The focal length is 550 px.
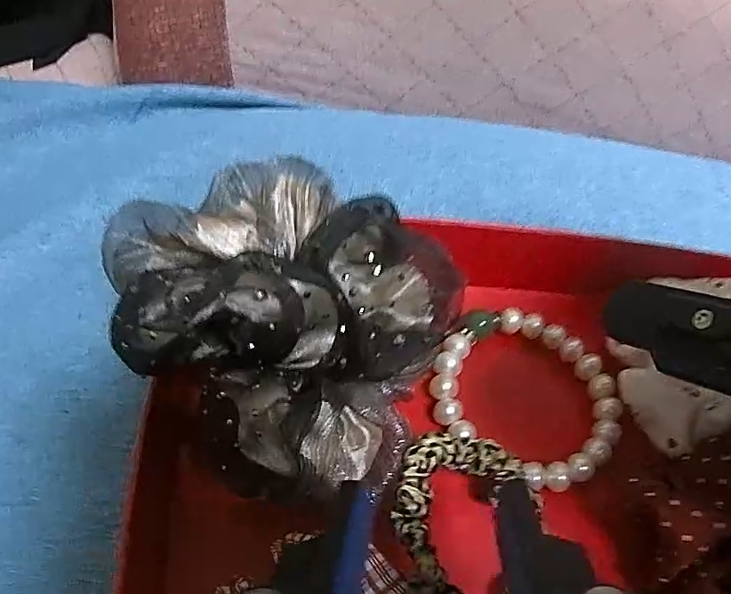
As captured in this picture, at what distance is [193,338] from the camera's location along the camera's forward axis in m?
0.126

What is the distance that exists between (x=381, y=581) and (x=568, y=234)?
0.440 ft

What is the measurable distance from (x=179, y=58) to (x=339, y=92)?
10.6cm

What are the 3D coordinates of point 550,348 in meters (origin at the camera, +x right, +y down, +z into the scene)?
(0.068, 0.018, 0.193)

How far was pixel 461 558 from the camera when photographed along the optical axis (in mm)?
149

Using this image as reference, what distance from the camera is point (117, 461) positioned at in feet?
0.542

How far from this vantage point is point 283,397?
0.435ft

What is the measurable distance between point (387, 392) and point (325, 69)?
230 millimetres

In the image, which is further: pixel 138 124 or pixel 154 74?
pixel 154 74

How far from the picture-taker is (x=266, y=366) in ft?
0.434

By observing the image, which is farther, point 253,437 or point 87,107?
point 87,107

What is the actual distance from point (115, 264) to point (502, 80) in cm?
25.7

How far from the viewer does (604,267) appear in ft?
0.650

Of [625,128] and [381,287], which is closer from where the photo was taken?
[381,287]

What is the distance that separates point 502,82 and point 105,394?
0.897ft

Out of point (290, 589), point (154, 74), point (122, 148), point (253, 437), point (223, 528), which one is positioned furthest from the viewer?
point (154, 74)

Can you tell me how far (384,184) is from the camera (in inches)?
10.44

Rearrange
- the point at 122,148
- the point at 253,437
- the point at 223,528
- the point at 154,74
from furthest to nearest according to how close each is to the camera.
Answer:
the point at 154,74, the point at 122,148, the point at 223,528, the point at 253,437

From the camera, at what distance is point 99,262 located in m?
0.220

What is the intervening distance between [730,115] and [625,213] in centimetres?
15.0

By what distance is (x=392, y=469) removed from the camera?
14.6cm

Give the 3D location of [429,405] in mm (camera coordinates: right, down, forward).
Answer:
(21, 36, 180)

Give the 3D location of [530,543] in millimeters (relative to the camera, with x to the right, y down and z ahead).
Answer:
(29, 44, 88)
